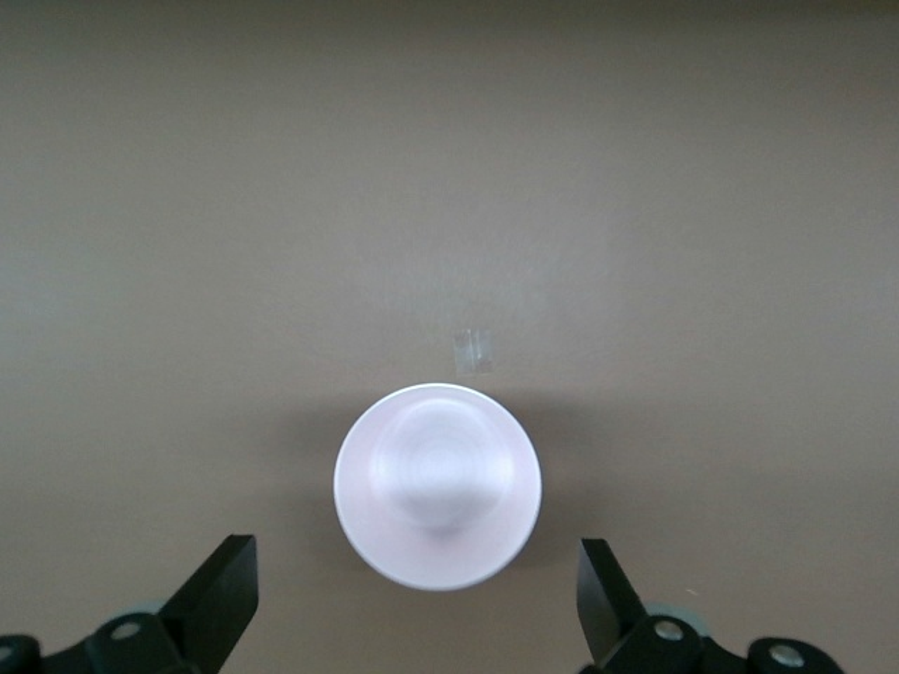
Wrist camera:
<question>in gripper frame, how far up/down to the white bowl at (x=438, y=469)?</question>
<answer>0.029 m down</answer>
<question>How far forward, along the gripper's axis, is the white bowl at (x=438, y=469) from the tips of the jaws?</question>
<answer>Approx. 0.163 m</answer>
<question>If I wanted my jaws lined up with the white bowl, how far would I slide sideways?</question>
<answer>0.001 m right</answer>
